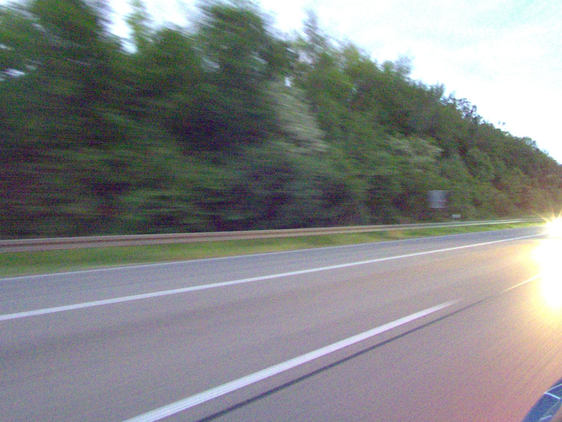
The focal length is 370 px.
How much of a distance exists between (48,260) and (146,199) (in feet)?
42.5

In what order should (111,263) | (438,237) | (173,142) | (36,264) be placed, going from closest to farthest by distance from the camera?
(36,264)
(111,263)
(438,237)
(173,142)

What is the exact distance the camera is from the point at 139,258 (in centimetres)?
1072

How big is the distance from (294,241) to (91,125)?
18.3 meters

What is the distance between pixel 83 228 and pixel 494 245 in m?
24.0

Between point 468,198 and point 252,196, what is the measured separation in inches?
1618

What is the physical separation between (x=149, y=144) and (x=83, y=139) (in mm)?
4804

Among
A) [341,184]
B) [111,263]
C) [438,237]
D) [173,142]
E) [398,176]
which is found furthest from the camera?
[398,176]

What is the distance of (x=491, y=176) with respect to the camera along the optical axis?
221 ft

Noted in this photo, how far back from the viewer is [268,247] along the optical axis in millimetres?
14345

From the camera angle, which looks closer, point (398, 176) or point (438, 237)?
point (438, 237)

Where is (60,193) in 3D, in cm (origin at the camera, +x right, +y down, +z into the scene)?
(-1381, -108, 2222)

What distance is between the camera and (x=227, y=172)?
25782mm

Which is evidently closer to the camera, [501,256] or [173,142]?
[501,256]

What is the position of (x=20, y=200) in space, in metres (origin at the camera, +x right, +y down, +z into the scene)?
(-17.01, -0.65, 23.11)

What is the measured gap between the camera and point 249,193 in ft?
84.4

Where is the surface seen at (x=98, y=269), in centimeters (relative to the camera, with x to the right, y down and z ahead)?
(-482, 148, 942)

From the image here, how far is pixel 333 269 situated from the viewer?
967 cm

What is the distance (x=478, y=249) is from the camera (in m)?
15.1

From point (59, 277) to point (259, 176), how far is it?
1756 cm

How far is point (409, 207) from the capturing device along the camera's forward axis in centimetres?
4435

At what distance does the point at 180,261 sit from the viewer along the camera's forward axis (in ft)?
35.7

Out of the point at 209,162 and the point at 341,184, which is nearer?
the point at 209,162
